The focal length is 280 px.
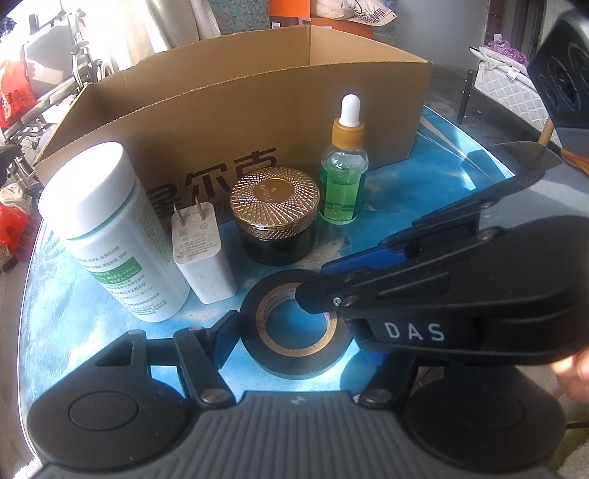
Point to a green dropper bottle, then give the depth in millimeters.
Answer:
(344, 173), 181 millimeters

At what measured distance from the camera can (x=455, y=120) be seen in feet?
4.552

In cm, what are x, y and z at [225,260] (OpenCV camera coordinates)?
(-4.1, 0.5, 15.7)

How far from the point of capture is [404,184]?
254mm

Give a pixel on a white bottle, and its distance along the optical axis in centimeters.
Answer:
(110, 236), 10.7 centimeters

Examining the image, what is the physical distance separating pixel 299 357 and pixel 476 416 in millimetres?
104

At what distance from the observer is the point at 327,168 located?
0.183 meters

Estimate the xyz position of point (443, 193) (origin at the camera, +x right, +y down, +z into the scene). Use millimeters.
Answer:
(149, -60, 249)

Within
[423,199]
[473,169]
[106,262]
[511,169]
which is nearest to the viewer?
[106,262]

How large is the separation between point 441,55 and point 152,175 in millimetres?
3373

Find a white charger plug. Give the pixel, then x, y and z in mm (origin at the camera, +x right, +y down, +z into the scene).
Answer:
(203,251), at (-51, 0, 147)

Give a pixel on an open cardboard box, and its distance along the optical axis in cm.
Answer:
[236, 122], 16.0 cm

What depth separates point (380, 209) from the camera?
0.233 metres

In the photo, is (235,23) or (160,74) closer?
(160,74)

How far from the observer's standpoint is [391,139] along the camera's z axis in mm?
242

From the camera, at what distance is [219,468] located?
3.9 cm

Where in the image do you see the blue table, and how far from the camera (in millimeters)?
(74, 313), 171 millimeters

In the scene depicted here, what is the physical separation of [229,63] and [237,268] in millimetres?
288

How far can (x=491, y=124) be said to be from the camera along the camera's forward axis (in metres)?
1.419

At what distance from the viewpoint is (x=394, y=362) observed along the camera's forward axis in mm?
78

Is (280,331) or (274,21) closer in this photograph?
(280,331)

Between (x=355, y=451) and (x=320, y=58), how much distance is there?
1.389 feet
